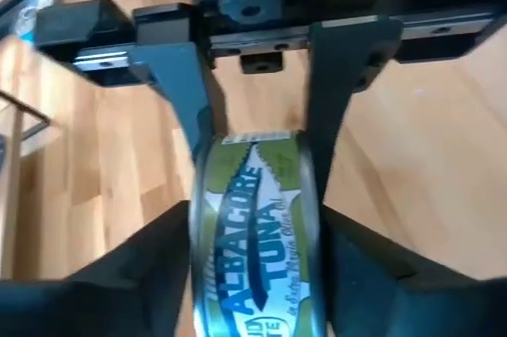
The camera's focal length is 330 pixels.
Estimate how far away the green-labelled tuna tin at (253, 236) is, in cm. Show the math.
Physical size ≈ 3.4 cm
Edge pixels: (191, 239), (319, 233)
Size in pixels = √((319 − 191)² + (239 − 233)²) = 128 px
Distance from the camera = focal length × physical size ÷ size in pixels = 330 × 3.4 ÷ 128 = 8.8 cm
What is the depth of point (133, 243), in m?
0.073
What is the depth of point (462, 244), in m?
0.184
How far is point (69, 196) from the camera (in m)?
0.332
